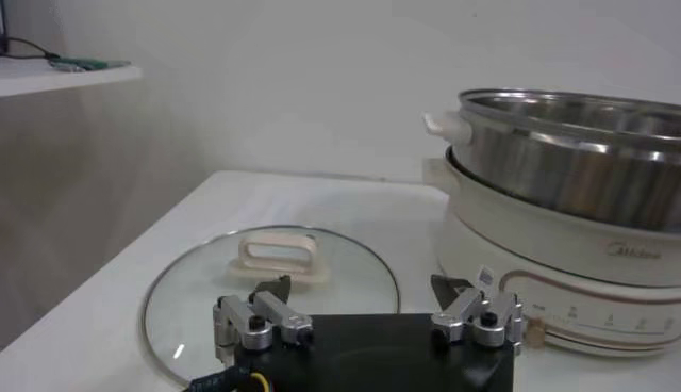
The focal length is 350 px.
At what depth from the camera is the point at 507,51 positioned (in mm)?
632

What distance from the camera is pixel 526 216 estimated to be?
31.5cm

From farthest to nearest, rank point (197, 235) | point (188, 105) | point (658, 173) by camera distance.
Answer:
point (188, 105) → point (197, 235) → point (658, 173)

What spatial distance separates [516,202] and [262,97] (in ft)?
1.782

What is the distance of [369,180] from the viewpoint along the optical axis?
75.0cm

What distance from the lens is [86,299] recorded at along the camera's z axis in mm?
383

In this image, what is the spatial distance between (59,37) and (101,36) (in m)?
0.088

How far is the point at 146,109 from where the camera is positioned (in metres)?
0.727

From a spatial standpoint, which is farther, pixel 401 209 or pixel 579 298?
pixel 401 209

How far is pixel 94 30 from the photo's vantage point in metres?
0.672

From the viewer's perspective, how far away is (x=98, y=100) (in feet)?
2.386

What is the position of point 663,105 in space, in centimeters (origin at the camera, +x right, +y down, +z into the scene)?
(40.0, -11.7, 43.3)

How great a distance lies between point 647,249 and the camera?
0.280 m

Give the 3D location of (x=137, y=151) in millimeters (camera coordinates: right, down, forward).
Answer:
(-456, -105, 768)

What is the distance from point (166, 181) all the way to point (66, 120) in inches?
9.43

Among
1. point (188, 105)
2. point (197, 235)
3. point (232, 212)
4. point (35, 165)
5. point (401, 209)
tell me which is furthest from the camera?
point (35, 165)

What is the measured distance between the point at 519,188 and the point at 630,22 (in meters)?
0.535

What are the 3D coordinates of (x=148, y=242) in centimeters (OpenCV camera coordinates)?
(-27.7, 6.1, 49.2)

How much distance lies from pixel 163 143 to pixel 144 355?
549mm

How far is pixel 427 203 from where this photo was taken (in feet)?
2.160

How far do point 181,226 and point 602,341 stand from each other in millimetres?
544

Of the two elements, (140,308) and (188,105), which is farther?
(188,105)

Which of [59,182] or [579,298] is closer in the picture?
[579,298]
